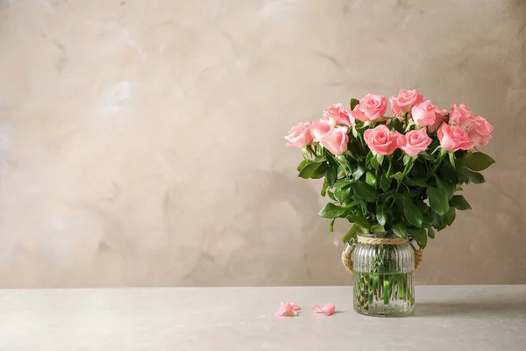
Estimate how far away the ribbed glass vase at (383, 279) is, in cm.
138.3
